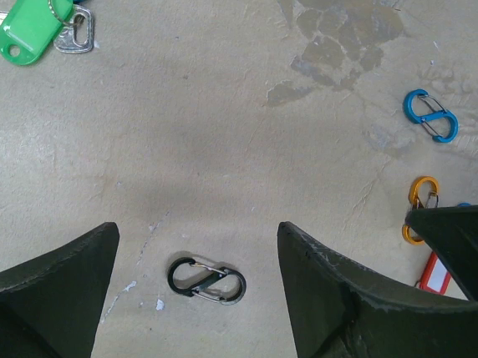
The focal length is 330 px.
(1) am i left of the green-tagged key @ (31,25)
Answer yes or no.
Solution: No
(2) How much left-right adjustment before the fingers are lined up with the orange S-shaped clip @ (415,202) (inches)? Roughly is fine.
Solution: right by 6
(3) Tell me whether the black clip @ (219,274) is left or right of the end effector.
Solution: right
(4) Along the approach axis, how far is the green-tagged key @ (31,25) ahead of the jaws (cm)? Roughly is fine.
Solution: 8
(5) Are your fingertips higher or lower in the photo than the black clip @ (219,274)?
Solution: Higher
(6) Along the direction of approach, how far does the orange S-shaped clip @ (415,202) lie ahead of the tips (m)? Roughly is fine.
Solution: 0.06
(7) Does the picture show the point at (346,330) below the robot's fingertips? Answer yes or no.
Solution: Yes
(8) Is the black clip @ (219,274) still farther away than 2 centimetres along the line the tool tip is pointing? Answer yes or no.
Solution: No
